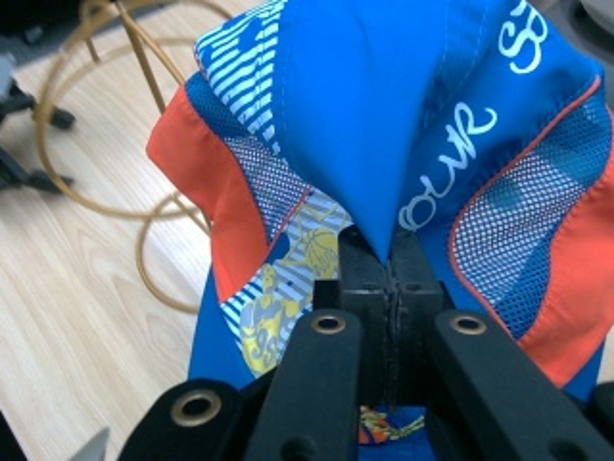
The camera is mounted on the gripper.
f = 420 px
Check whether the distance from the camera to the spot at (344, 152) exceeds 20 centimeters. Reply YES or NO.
NO
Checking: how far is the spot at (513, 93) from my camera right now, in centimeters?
roughly 10.9 centimeters
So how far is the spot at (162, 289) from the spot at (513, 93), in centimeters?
roughly 37.8 centimeters
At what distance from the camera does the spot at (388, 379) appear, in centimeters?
roughly 8.4 centimeters
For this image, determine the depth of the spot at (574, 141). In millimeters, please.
roughly 117 millimeters
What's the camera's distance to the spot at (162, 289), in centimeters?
roughly 41.8 centimeters
